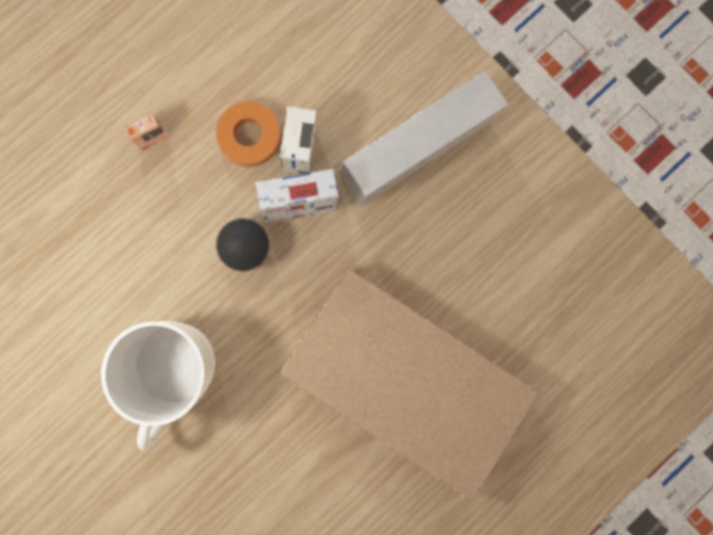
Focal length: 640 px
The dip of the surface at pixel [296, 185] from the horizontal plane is 0 degrees.
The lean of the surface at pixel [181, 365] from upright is 90 degrees.
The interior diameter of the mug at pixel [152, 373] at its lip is 8.9 cm.
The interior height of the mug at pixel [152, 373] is 10.0 cm.
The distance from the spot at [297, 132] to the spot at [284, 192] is 7.7 cm.
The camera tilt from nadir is 6 degrees.
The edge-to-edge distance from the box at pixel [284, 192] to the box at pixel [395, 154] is 1.7 cm.
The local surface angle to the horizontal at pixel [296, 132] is 0 degrees.
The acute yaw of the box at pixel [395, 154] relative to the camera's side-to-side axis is 33 degrees.
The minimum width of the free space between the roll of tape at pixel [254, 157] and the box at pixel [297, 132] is 0.8 cm.
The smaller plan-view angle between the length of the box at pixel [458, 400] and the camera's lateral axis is 33 degrees.
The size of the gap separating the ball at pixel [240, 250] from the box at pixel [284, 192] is 0.7 cm.
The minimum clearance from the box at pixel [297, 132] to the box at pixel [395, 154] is 3.4 cm.
